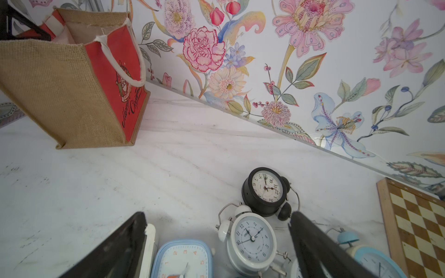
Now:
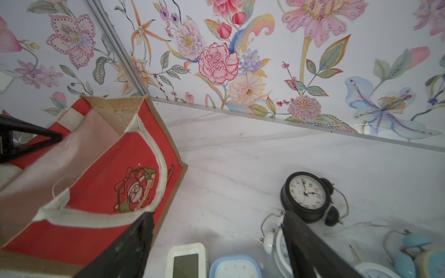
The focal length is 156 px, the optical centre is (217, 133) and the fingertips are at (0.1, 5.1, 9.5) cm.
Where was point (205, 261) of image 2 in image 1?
[153, 244]
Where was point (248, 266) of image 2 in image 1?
[199, 251]
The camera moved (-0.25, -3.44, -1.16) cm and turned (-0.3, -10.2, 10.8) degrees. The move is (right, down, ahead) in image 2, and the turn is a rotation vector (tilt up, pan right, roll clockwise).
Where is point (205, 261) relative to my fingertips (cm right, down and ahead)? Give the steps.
Same point in image 1: (153, 244)
Lens distortion: small, but non-square pixels can throw off triangulation
Estimated depth ≈ 26.8 cm
Right of the camera ≈ -2.1 cm
Down from the camera ≈ 20.7 cm
Offset = (right, down, depth) − fingertips = (-2.1, 20.7, 26.8) − (0.1, 5.1, 9.5) = (-2.2, 15.6, 17.3) cm
Is that point where the fingertips would close? no
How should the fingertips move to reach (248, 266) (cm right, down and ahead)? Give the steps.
Same point in image 1: (199, 251)
Lens distortion: small, but non-square pixels can throw off triangulation
Estimated depth ≈ 26.2 cm
Right of the camera ≈ 5.3 cm
Down from the camera ≈ 20.9 cm
Offset = (right, down, depth) − fingertips = (5.3, 20.9, 26.2) − (0.1, 5.1, 9.5) = (5.2, 15.8, 16.7) cm
Is that point where the fingertips would close? no
